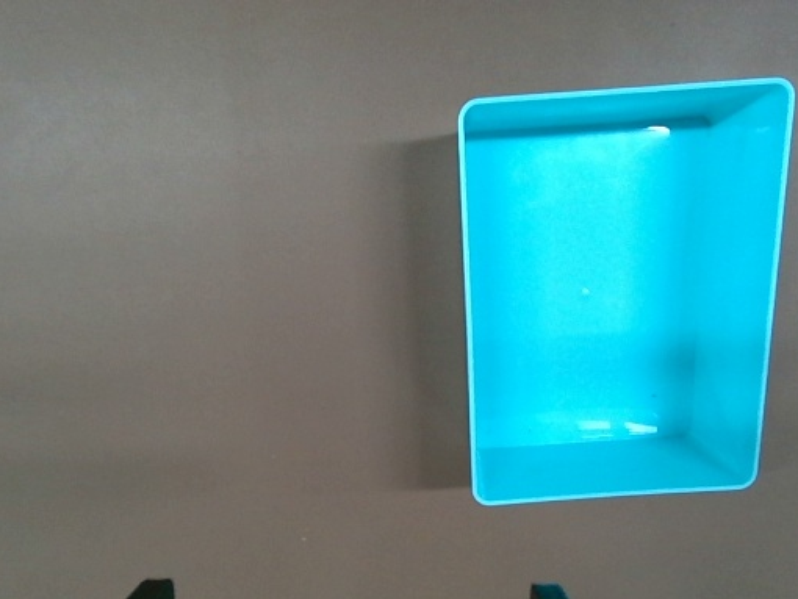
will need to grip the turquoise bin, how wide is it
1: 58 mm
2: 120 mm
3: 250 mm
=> 3
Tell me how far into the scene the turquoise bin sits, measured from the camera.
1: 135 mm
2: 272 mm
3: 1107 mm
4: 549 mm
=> 4
